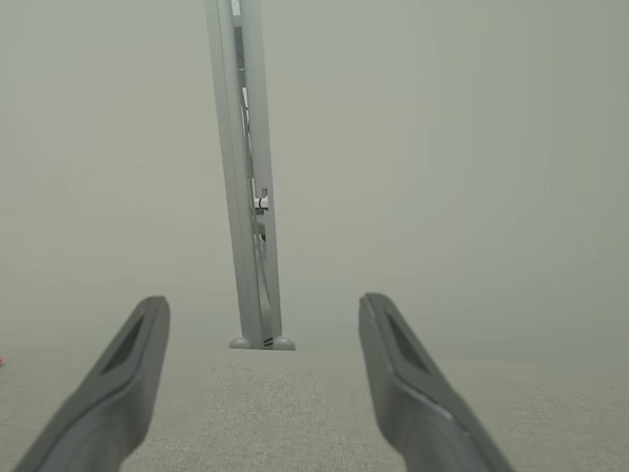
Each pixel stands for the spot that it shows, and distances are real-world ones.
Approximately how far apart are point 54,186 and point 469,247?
69.8 centimetres

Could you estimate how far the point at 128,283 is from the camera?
828 millimetres

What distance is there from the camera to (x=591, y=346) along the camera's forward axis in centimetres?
73.8

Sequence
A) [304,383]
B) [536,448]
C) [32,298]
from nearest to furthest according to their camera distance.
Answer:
1. [536,448]
2. [304,383]
3. [32,298]

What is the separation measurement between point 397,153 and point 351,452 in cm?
47.8

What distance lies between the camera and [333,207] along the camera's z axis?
2.469 ft

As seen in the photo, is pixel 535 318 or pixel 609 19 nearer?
pixel 609 19

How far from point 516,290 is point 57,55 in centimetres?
80.6

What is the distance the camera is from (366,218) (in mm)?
747

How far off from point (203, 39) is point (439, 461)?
0.74m

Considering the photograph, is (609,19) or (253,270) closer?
(609,19)

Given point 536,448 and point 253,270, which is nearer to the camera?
point 536,448

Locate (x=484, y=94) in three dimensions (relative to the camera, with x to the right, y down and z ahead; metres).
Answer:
(0.226, -0.189, 0.680)

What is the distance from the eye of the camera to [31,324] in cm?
88.2

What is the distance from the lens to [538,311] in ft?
2.42

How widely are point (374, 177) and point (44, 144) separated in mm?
561

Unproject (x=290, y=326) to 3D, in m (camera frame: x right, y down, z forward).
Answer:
(-0.044, 0.159, 0.820)

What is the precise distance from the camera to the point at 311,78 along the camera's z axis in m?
0.71

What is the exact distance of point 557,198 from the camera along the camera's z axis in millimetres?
696

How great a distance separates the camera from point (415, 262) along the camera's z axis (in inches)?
29.61

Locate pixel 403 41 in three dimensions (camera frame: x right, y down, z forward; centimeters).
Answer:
(11.8, -26.3, 67.9)

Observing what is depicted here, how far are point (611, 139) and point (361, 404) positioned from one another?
0.51 meters

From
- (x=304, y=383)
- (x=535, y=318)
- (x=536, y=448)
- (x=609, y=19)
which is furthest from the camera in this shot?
(x=535, y=318)
